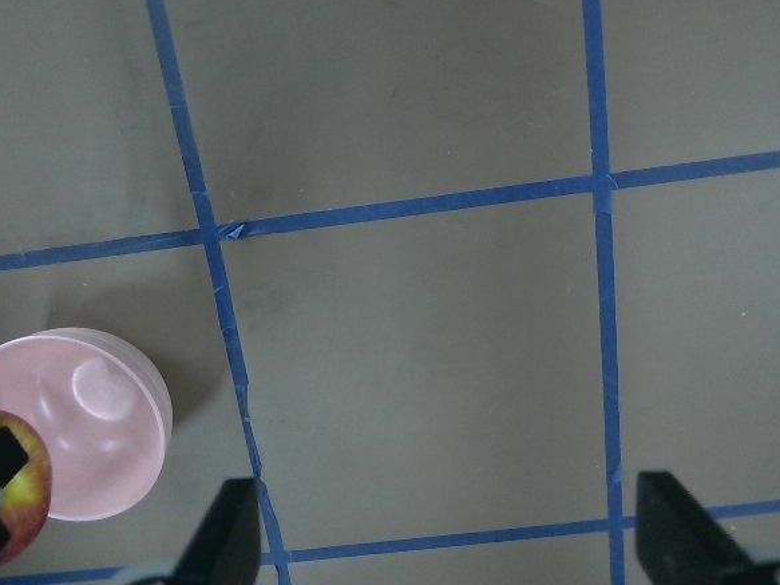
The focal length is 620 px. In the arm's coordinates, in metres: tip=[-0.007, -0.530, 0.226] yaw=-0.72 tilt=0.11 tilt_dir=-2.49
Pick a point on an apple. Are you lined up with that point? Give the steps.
Apple: at (24, 510)
Going straight down, the gripper lands at: (427, 281)
Error right in the picture ~ -0.198 m
Error up in the picture ~ -0.084 m
Picture right, in the arm's axes = (cos(yaw), sin(yaw)) = (cos(-0.72), sin(-0.72)) = (0.752, -0.659)
Picture up, in the arm's axes = (-sin(yaw), cos(yaw)) = (0.659, 0.752)
Move = error right * picture right + error up * picture up = -0.198 * (0.752, -0.659) + (-0.084) * (0.659, 0.752) = (-0.204, 0.067) m
Target = tip + move = (-0.007, -0.530) + (-0.204, 0.067) = (-0.211, -0.463) m
Distance to move = sqrt((-0.204)**2 + 0.067**2) = 0.215 m
Lined up (within 0.02 m)? 0.215 >= 0.02, so no
